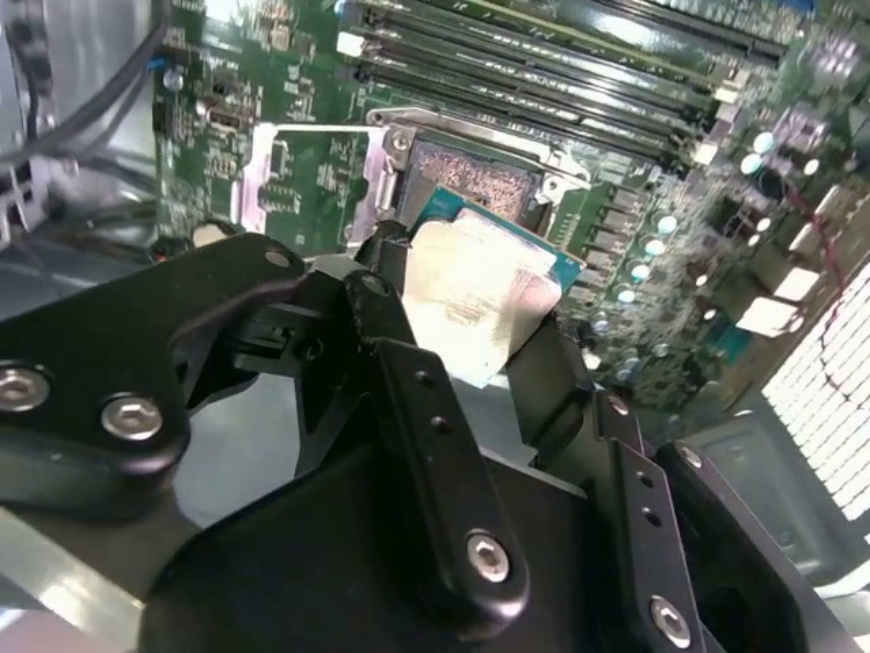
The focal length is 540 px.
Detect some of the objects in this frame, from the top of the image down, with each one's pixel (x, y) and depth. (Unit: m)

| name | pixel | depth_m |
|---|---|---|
| black cable | [139, 60] | 0.197 |
| black cable | [31, 125] | 0.249 |
| green motherboard | [665, 147] | 0.231 |
| black cable | [135, 178] | 0.270 |
| thin red wire | [794, 196] | 0.237 |
| black cable | [72, 225] | 0.274 |
| black cable | [116, 250] | 0.294 |

